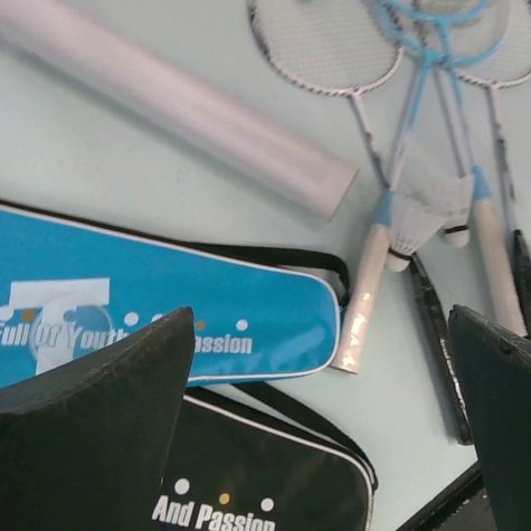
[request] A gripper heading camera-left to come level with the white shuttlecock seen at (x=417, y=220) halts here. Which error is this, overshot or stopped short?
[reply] Overshot.
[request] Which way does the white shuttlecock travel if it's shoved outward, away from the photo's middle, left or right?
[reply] Right.
